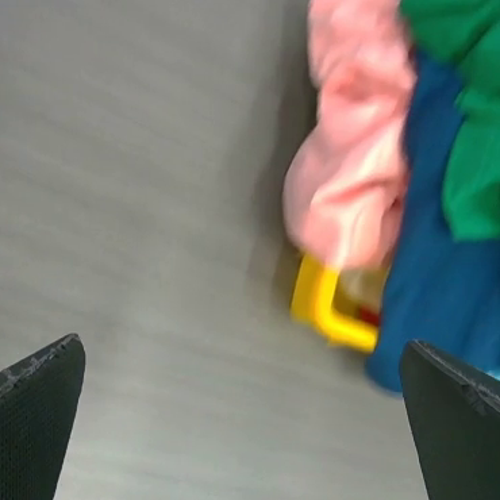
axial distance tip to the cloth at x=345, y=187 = 7.2in
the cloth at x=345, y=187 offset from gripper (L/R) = right by 2.4in
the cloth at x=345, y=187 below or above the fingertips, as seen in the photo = above
